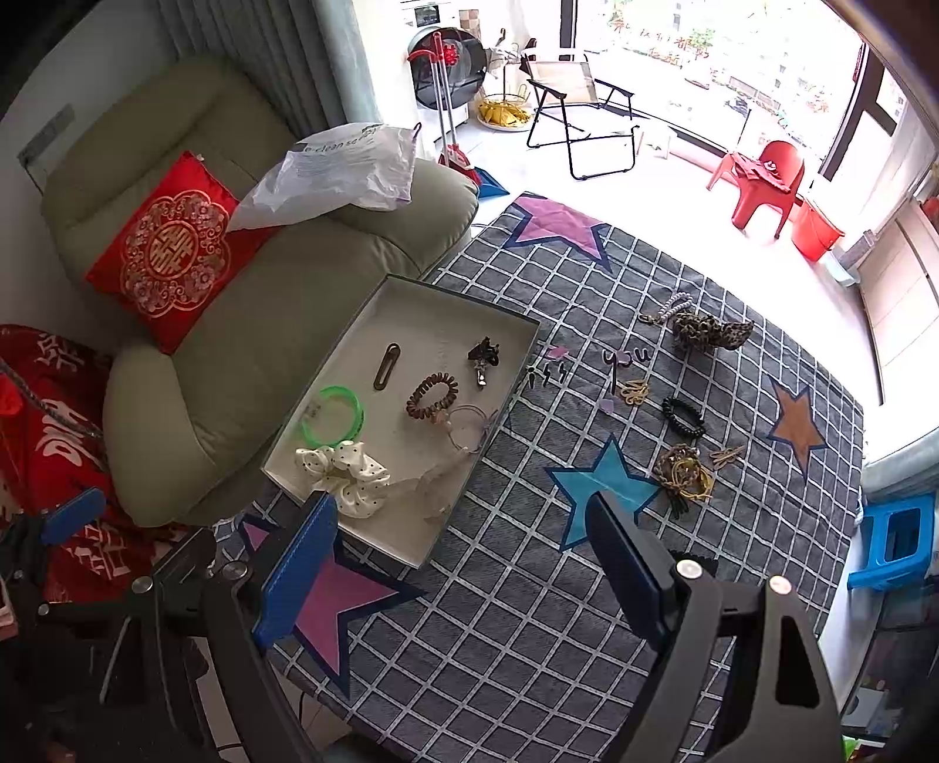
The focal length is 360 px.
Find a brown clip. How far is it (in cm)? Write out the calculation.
Pixel: (386, 365)
Endpoints: (375, 391), (396, 343)
Apparent size = sqrt((396 - 375)**2 + (391 - 343)**2) = 52 px
True size ~ 6.5 cm
Distance from the camera = focal length * true size / apparent size = 360 * 6.5 / 52 = 45.0 cm
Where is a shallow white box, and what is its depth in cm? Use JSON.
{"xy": [446, 297], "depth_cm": 43.5}
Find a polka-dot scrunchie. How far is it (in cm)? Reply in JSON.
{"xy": [347, 470], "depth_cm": 35.7}
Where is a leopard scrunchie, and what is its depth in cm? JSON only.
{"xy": [708, 332], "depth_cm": 37.0}
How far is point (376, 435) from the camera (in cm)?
39.4
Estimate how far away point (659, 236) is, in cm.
126.7
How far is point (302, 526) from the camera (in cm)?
9.5
